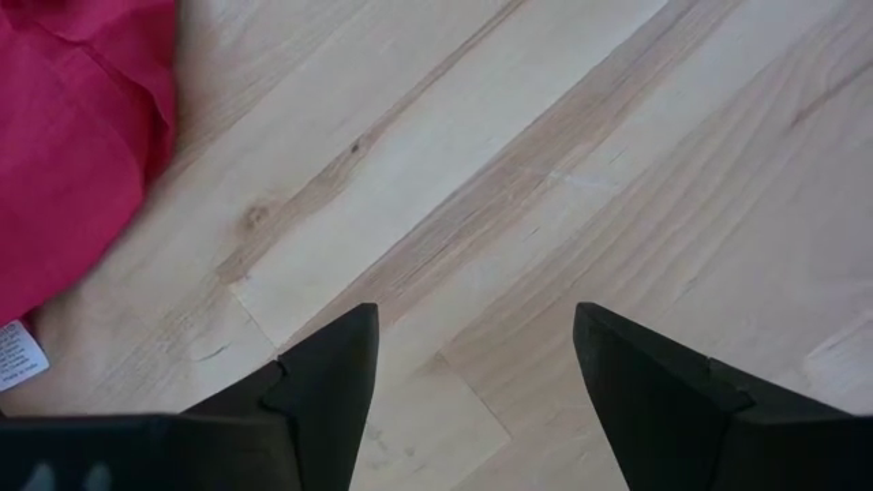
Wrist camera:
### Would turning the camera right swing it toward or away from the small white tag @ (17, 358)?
away from

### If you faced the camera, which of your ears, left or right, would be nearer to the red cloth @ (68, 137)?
right

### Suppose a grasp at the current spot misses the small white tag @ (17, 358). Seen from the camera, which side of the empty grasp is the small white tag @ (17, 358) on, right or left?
left

